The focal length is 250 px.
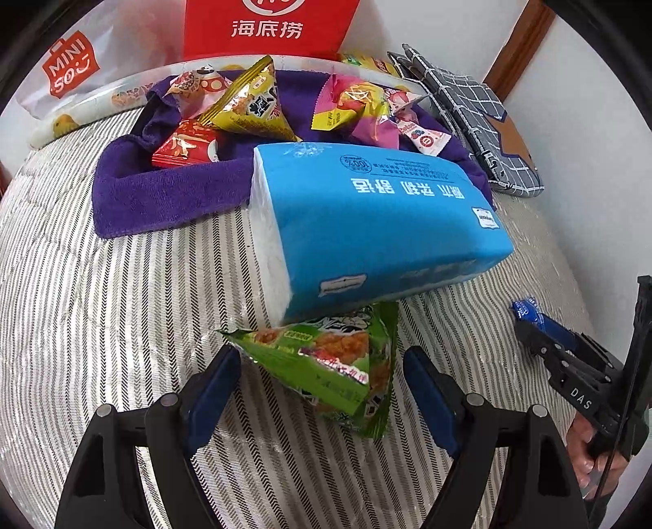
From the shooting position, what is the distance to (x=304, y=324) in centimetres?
9.7

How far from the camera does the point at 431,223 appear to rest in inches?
4.34

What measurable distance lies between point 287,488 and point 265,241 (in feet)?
0.411

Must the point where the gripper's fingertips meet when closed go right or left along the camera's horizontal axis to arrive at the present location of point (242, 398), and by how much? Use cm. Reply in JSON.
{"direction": "left", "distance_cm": 3.9}

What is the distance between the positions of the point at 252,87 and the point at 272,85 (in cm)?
1.5

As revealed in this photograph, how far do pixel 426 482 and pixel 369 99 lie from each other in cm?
29.7

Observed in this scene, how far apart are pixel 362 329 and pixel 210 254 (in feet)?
0.334

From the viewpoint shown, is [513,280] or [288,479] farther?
[513,280]

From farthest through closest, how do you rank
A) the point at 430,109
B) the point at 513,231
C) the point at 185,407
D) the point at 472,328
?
1. the point at 430,109
2. the point at 513,231
3. the point at 472,328
4. the point at 185,407

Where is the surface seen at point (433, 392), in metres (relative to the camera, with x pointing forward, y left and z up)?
(0.078, -0.040, -0.040)

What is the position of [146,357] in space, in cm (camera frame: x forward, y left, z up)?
(10.4, 9.4, -4.0)

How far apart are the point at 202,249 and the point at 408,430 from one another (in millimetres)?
163

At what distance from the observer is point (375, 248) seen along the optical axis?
3.76 inches

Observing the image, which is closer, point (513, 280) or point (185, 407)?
point (185, 407)

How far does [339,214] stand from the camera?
97 mm

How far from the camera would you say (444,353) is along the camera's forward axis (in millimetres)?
146

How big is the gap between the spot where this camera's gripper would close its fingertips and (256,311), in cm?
4.0

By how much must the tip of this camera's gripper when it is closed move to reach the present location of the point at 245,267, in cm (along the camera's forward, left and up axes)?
(1.1, 4.5, 4.3)

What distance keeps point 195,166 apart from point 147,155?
0.065 meters

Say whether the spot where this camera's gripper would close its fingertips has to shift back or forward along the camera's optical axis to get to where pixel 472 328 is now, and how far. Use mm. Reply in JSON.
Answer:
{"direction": "forward", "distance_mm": 31}

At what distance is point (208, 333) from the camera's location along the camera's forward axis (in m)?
0.120

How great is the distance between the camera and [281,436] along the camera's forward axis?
0.105 m

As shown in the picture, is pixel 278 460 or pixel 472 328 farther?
pixel 472 328

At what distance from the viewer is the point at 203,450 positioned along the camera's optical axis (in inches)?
3.60

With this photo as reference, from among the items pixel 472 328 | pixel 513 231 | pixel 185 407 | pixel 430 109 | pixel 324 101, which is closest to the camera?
pixel 185 407

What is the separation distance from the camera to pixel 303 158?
0.354ft

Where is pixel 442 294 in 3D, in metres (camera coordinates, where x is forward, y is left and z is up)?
(0.168, -0.088, -0.009)
